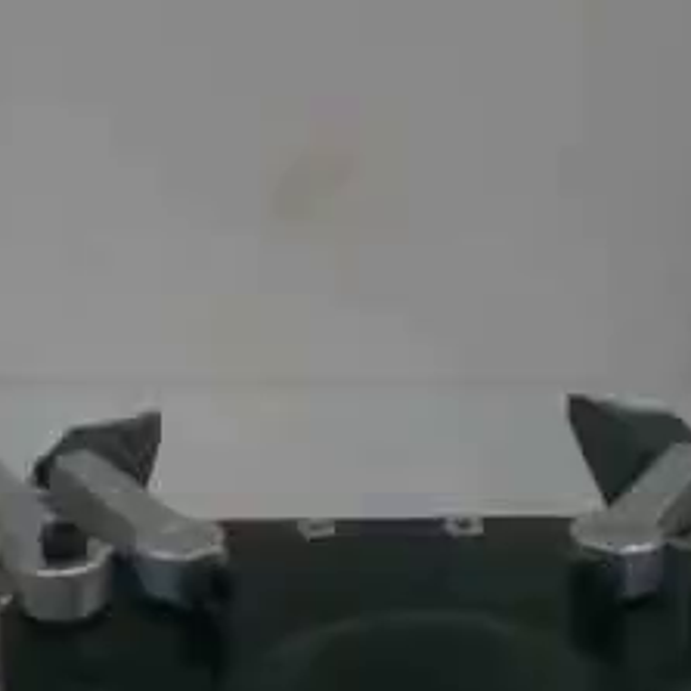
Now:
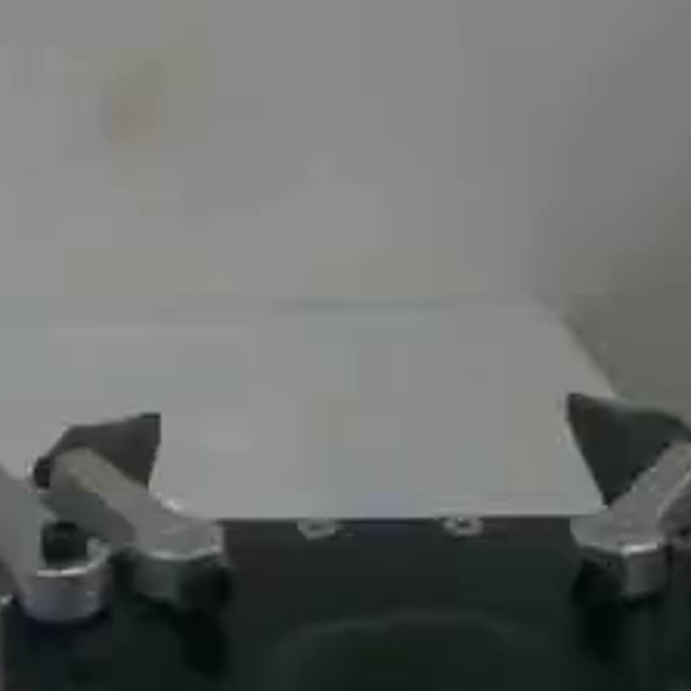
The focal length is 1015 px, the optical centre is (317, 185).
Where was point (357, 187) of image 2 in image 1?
[524, 276]
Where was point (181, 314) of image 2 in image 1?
[349, 392]
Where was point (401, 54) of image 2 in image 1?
[570, 150]
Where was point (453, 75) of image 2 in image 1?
[621, 171]
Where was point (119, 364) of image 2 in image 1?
[295, 441]
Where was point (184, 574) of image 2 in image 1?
on the gripper
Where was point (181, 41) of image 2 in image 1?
[359, 136]
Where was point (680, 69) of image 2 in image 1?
out of view
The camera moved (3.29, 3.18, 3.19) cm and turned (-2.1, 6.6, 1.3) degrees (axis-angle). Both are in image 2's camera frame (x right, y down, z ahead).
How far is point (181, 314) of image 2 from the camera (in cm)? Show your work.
Match in image 1: (349, 392)
Lens distortion: small
Without the rotation = (349, 392) rotated by (2.1, -6.6, -1.3) degrees = (236, 355)
Shift in x = 236 - 181 = 55 px
Pixels from centre = 236 - 317 = -81 px
Depth = (focal length · move right - pixels from centre · move ahead) / shift = (1015 · 3.29 - (-81) · 3.19) / 55 = (3339.35 - (-258.39)) / 55 = 3597.74 / 55 = 65.4 cm
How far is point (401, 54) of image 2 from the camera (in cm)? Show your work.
Match in image 1: (570, 150)
Lens distortion: small
Without the rotation = (570, 150) rotated by (2.1, -6.6, -1.3) degrees = (448, 109)
Shift in y = 109 - 54 = 55 px
Pixels from centre = 109 - 185 = -76 px
Depth = (focal length · move down - pixels from centre · move ahead) / shift = (1015 · 3.18 - (-76) · 3.19) / 55 = (3227.7 - (-242.44)) / 55 = 3470.14 / 55 = 63.1 cm
